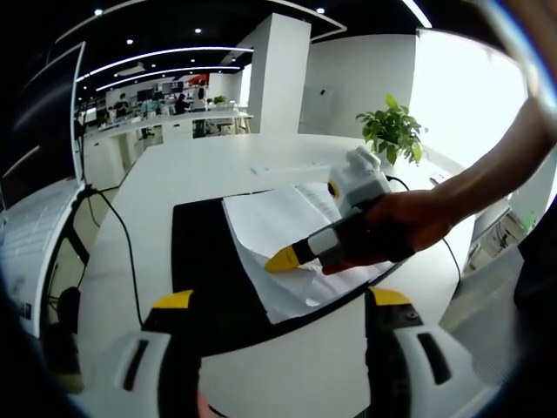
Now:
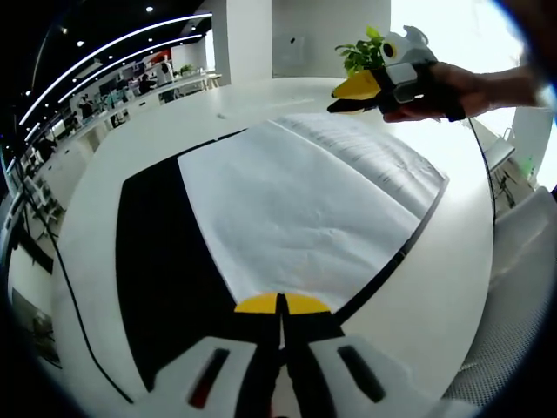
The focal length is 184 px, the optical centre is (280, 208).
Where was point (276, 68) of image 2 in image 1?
[303, 116]
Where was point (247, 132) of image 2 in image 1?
[274, 192]
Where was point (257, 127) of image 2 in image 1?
[282, 190]
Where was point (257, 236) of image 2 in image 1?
hidden
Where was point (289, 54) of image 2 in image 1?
[317, 105]
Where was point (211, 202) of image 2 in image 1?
[247, 240]
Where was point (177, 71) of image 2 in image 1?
[212, 99]
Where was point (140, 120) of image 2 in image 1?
[179, 148]
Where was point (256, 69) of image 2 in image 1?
[284, 116]
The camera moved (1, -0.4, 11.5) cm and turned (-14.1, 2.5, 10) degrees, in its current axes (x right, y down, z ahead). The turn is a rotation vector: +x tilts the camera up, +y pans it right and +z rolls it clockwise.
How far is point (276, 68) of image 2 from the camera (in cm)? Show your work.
Same point in image 1: (303, 116)
Lens distortion: too large to triangulate
Depth ≈ 279.6 cm
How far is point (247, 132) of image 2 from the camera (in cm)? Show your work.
Same point in image 1: (274, 192)
Lens distortion: too large to triangulate
Depth ≈ 29.5 cm
